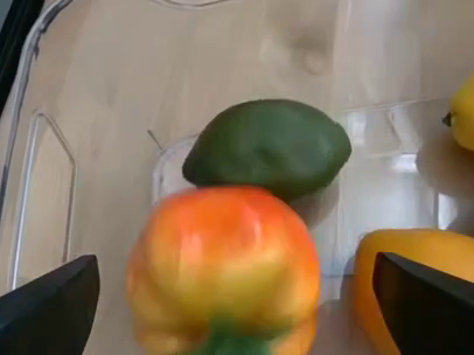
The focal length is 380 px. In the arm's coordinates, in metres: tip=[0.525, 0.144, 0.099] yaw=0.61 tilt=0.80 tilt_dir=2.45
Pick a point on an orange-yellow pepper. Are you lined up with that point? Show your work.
Orange-yellow pepper: at (224, 280)
Spot straight below the gripper: (239, 285)
Offset right in the image ≈ -0.005 m
Offset up in the image ≈ 0.001 m
Image right, in the arm's axes = (cos(yaw), sin(yaw)) = (cos(0.61), sin(0.61)) = (0.820, 0.573)
Image up, in the arm's axes = (-sin(yaw), cos(yaw)) = (-0.573, 0.820)
Move = offset right × image right + offset up × image up = -0.005 × (0.820, 0.573) + 0.001 × (-0.573, 0.820) = (-0.005, -0.002) m
Goal = tip + move = (0.525, 0.144) + (-0.005, -0.002) = (0.520, 0.142) m
Length of the move = √((-0.005)² + (-0.002)²) = 0.005 m
Lined up (within 0.02 m)? 0.005 < 0.02, so yes
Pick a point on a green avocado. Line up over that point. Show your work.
Green avocado: at (267, 147)
Spot straight below the gripper: (239, 285)
Offset right in the image ≈ 0.011 m
Offset up in the image ≈ 0.066 m
Image right, in the arm's axes = (cos(yaw), sin(yaw)) = (cos(0.61), sin(0.61)) = (0.820, 0.573)
Image up, in the arm's axes = (-sin(yaw), cos(yaw)) = (-0.573, 0.820)
Move = offset right × image right + offset up × image up = 0.011 × (0.820, 0.573) + 0.066 × (-0.573, 0.820) = (-0.029, 0.060) m
Goal = tip + move = (0.525, 0.144) + (-0.029, 0.060) = (0.496, 0.204) m
Length of the move = √((-0.029)² + 0.060²) = 0.067 m
Already lined up (within 0.02 m)? 0.067 ≥ 0.02, so no
